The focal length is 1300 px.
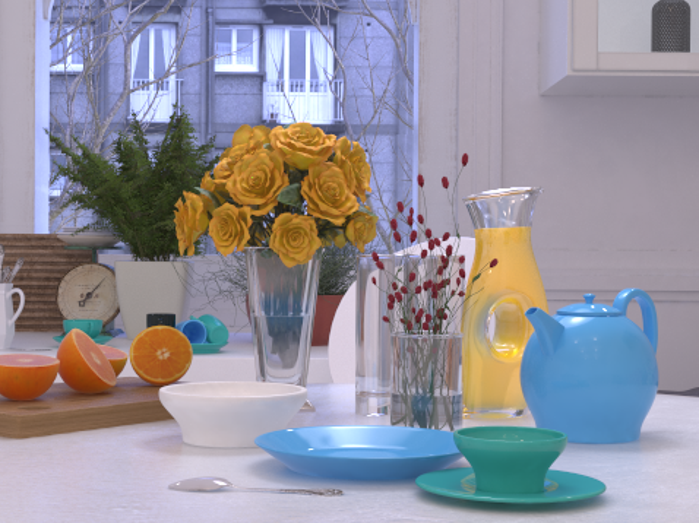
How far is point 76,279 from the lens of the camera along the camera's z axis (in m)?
2.96

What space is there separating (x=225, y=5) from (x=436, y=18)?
11.4ft

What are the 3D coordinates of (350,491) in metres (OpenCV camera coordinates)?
(0.00, 0.18, 1.02)

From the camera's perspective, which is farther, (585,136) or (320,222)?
(585,136)

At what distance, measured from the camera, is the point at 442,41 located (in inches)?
136

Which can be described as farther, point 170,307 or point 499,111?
point 499,111

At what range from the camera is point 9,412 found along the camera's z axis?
4.25 feet

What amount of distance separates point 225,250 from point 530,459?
0.58m

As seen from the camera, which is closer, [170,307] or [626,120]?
[170,307]

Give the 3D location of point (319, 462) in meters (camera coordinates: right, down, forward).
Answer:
(-0.02, 0.16, 1.05)

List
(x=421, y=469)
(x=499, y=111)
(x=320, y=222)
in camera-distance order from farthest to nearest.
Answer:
1. (x=499, y=111)
2. (x=320, y=222)
3. (x=421, y=469)

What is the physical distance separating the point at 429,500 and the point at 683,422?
1.85ft

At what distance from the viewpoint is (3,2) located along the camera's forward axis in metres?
3.43

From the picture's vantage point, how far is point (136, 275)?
2.82 metres

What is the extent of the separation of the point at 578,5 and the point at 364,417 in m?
1.82

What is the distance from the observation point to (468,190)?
343 centimetres

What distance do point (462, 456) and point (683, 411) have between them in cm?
56

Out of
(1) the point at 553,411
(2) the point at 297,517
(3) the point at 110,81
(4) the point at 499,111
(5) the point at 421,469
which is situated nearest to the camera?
(2) the point at 297,517

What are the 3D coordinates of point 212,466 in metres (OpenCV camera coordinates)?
(-0.12, 0.18, 1.13)

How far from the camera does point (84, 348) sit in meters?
1.46

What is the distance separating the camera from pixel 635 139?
11.3ft

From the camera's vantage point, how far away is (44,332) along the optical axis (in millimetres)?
3084

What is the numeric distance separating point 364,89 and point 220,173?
17.4ft
